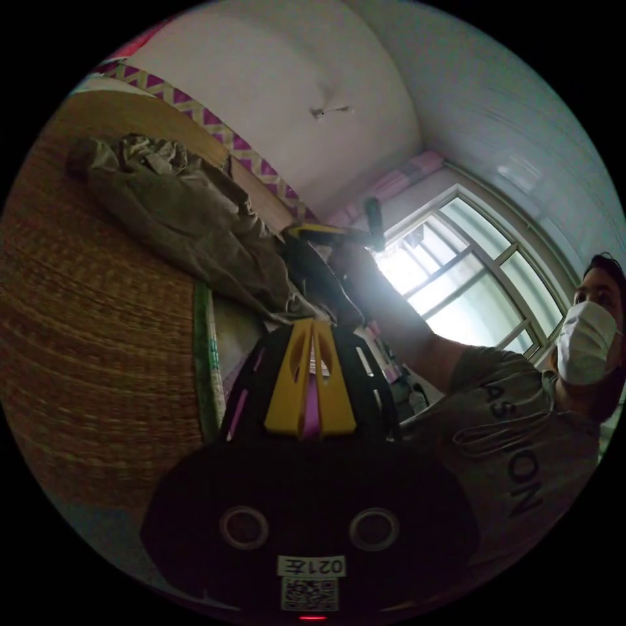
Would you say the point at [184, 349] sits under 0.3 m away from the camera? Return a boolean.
True
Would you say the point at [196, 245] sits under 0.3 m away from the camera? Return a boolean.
True
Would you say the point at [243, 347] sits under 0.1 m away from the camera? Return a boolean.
False
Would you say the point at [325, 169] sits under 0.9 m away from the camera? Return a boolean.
False
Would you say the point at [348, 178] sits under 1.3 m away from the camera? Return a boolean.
False
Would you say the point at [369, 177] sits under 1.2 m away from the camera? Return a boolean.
False
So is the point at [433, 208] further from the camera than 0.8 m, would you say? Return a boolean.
True
